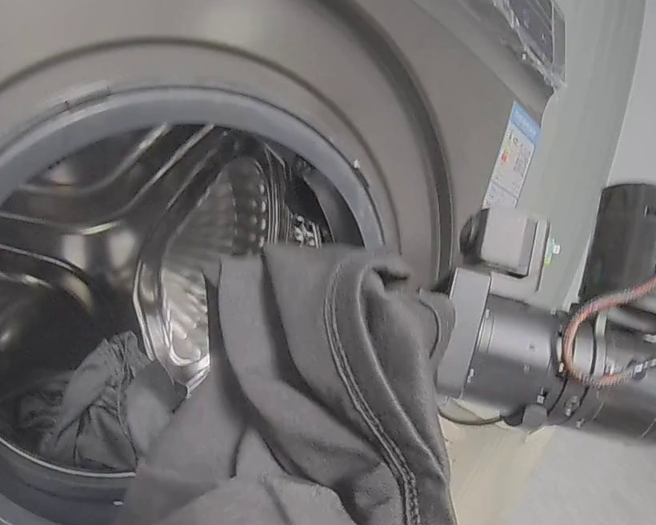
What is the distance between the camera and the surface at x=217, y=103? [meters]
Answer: 0.196 meters
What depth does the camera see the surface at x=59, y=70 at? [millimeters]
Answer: 152 millimeters
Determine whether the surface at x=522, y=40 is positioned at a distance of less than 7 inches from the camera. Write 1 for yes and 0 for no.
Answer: 0
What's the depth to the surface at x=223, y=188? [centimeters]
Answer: 55.2 centimeters
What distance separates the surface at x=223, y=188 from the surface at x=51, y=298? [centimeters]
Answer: 26.1 centimeters
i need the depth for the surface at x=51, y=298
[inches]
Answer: 16.6 inches
